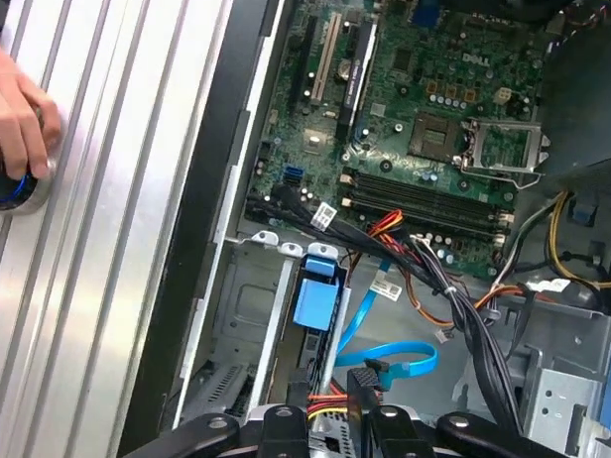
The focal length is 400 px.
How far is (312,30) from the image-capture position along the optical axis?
37.5 cm

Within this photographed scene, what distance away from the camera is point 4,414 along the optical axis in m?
0.379

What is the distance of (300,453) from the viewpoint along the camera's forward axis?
89mm

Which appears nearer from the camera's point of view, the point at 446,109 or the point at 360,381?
the point at 360,381

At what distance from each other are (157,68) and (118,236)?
174 millimetres

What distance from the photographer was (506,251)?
369mm

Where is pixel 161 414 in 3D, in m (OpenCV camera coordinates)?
(-0.077, 0.099, 0.206)

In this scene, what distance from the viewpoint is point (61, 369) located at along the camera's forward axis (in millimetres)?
381

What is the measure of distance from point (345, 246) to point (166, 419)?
0.169 metres

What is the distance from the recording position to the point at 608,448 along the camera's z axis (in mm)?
213

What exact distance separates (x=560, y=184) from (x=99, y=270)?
437 millimetres

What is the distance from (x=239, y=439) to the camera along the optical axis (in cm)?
10.3

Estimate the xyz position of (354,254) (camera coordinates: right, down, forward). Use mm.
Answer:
(40, 20, 318)

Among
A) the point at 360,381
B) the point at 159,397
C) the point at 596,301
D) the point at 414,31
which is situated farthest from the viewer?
the point at 414,31

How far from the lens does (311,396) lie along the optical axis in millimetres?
223

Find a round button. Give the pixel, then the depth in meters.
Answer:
(9, 186), 0.358 meters

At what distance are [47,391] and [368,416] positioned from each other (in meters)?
0.397

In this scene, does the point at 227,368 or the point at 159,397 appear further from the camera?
the point at 227,368
